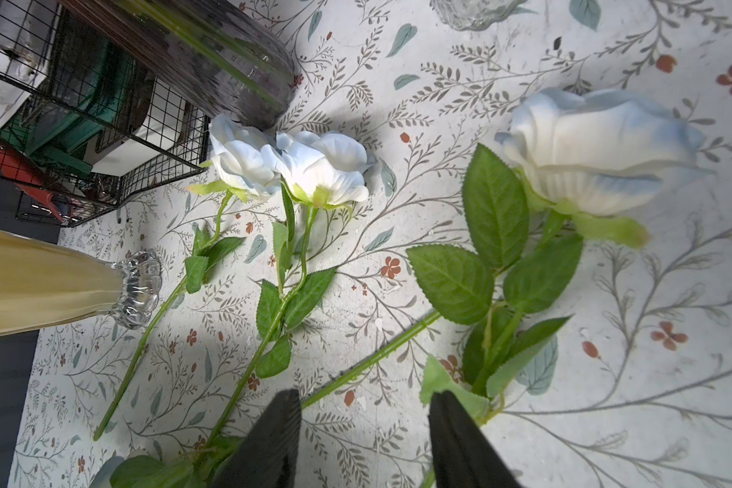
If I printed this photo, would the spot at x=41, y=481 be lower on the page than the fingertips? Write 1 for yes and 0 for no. 1
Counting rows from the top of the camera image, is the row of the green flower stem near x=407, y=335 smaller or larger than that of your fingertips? smaller
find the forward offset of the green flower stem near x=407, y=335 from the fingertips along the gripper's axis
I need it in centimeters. 10 centimeters
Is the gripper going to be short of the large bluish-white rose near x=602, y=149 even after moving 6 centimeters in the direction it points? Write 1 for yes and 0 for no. 1
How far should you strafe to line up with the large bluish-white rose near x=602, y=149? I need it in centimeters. 10 centimeters to the right
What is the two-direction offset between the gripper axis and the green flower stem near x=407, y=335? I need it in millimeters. 26 millimeters to the right, 67 millimeters down
